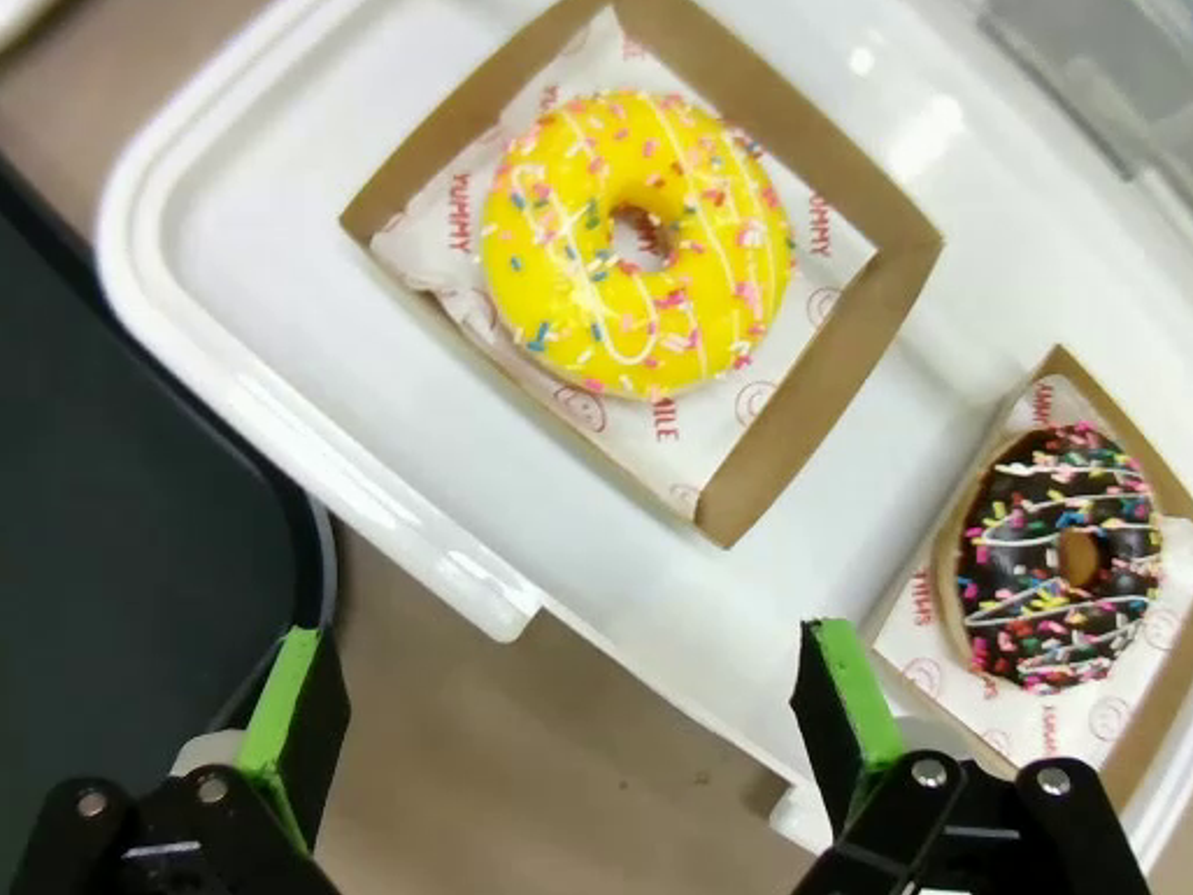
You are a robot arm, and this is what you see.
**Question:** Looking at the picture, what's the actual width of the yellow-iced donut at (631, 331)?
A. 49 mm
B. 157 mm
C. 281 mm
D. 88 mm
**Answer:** D.

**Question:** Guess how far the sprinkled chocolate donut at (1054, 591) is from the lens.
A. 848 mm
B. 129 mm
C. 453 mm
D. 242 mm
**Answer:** D.

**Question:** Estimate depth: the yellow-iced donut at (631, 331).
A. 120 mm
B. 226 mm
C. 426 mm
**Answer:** B.

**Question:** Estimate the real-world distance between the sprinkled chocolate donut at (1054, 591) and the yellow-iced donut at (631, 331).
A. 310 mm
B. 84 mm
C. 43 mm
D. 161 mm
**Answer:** D.

